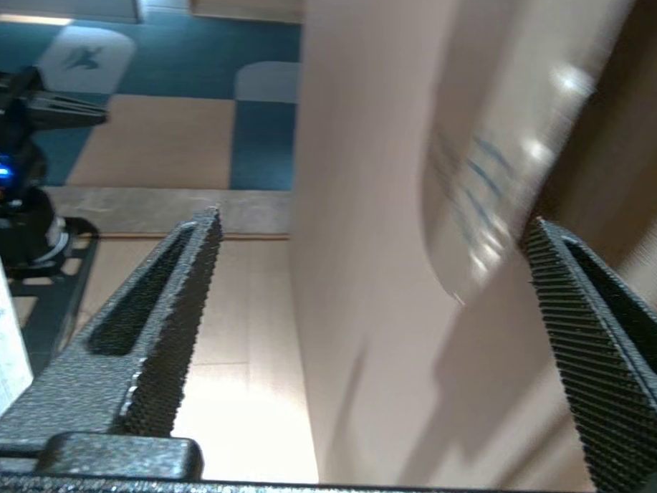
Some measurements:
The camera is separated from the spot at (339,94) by 25.2 inches.
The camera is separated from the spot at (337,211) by 26.6 inches.
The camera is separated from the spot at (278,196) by 61.1 inches.
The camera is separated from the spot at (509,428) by 9.5 inches.
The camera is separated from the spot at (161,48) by 93.6 inches.
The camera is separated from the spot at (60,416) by 2.6 inches.
